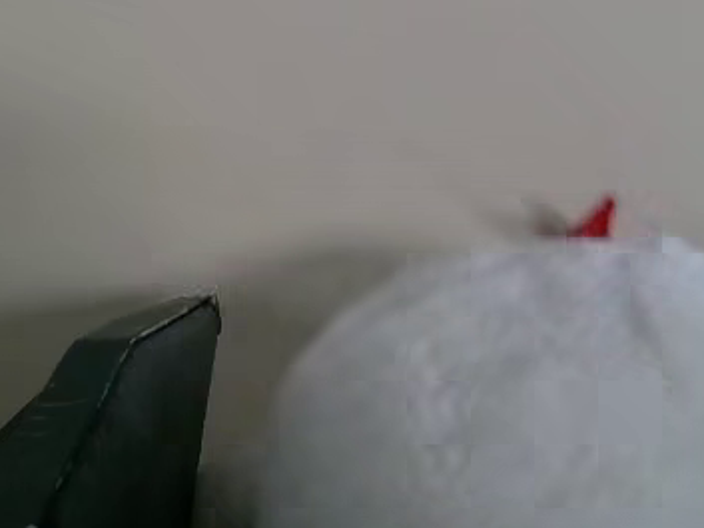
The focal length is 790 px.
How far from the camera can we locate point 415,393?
7.7 cm

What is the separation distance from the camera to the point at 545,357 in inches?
3.16

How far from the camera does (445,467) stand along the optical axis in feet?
0.24

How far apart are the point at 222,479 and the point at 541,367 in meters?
0.04

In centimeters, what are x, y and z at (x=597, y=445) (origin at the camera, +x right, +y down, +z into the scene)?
(2.3, 1.7, 7.4)

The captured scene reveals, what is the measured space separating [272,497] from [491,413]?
0.02 metres

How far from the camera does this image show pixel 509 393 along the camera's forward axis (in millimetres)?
77

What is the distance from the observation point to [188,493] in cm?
8.6

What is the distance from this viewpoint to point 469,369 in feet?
0.26

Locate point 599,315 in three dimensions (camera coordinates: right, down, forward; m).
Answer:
(0.027, 0.006, 0.084)

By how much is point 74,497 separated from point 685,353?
0.06m

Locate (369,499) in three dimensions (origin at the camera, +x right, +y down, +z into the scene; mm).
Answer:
(2, 21, 73)

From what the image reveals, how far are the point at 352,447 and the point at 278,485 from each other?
0.01 m

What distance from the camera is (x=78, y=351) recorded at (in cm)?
7.6

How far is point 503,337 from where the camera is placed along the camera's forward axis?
8.2 centimetres

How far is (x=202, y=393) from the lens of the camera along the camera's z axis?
9.0 centimetres
